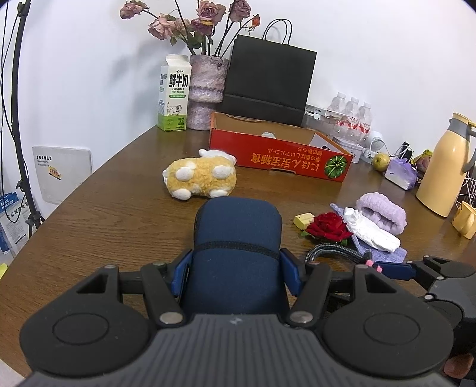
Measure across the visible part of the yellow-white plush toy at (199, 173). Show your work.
Real size ~ 10.3 cm
Edge pixels: (163, 177), (235, 170)
Apparent size = sqrt((235 - 163)**2 + (177 - 170)**2) = 72 px
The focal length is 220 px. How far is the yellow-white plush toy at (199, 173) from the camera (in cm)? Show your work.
Depth = focal length * real size / apparent size = 220 * 10.3 / 72 = 31.5 cm
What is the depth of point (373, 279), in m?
0.080
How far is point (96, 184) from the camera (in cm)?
30.8
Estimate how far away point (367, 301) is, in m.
0.061
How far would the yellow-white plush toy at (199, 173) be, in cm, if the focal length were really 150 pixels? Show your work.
Depth = focal length * real size / apparent size = 150 * 10.3 / 72 = 21.5 cm
